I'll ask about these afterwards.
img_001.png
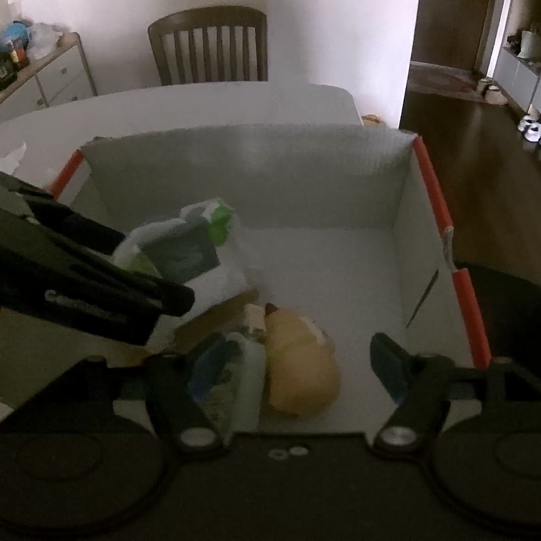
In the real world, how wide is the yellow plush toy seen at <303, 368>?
approx. 40 mm

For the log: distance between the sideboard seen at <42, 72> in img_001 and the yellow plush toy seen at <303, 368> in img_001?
approx. 1283 mm

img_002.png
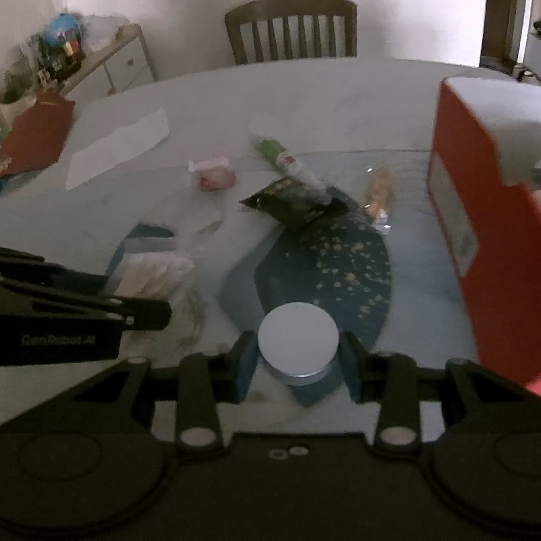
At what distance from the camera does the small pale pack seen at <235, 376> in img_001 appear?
approx. 185 mm

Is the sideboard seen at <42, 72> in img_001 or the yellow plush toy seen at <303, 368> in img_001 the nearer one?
the yellow plush toy

